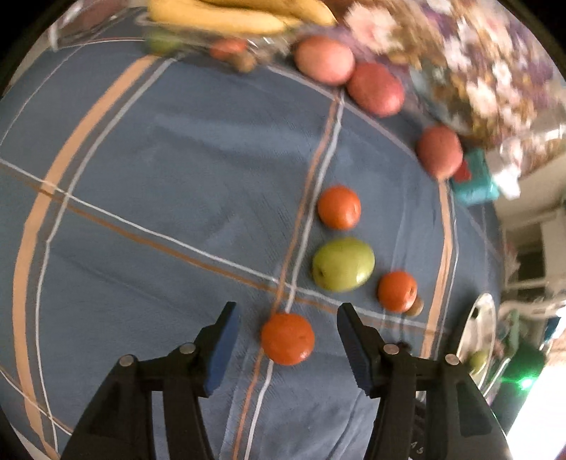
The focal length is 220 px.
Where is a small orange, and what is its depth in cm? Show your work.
Location: (287, 337)
Edge pixels: (259, 339), (315, 339)
Apparent size = 315 - 259 = 56 px
True size ≈ 3.7 cm
Distance = focal length · true size / apparent size = 220 · 3.7 / 56 = 14.5 cm
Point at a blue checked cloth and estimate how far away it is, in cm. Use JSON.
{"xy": [159, 176], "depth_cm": 13.5}
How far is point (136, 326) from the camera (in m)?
0.115
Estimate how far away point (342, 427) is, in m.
0.156
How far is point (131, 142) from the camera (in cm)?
12.8
